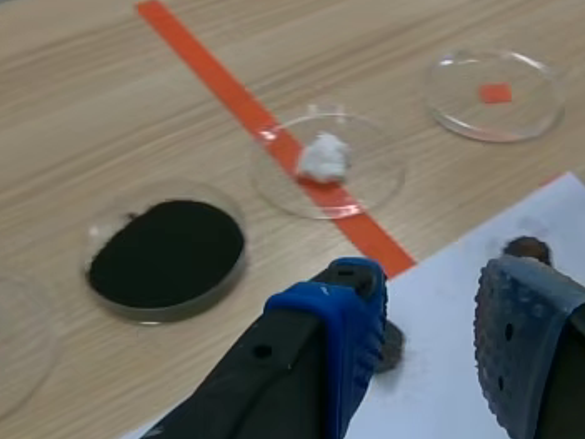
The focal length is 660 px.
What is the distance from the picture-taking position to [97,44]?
0.498 metres

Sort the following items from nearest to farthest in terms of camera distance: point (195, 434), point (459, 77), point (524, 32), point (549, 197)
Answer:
1. point (195, 434)
2. point (549, 197)
3. point (459, 77)
4. point (524, 32)

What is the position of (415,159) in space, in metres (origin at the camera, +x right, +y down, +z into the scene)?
(0.075, -0.036, 0.398)

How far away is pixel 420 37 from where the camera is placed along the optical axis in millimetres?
484

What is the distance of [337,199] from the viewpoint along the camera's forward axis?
0.378 metres

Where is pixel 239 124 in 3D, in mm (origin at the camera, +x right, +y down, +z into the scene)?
(-33, -60, 429)

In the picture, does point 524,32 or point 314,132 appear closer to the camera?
point 314,132

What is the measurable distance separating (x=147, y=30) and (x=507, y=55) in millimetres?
262

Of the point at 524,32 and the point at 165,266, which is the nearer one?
the point at 165,266

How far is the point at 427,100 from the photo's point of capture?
433mm

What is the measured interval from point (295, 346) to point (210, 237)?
25.8 cm

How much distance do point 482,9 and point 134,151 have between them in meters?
0.284

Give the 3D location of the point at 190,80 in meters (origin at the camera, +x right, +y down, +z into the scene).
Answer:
(-0.067, -0.093, 0.463)

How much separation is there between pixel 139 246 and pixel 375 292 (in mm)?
244

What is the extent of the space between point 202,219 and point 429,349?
0.475 ft

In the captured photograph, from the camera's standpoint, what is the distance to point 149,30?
50.7 cm

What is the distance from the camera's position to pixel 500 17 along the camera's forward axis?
1.625 feet

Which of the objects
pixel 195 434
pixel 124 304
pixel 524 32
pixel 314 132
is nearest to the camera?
pixel 195 434

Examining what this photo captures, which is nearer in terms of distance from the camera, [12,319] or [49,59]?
[12,319]

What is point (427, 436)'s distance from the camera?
0.278 m

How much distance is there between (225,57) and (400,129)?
5.60 inches

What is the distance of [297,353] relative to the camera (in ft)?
0.347

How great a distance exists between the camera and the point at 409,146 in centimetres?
40.7
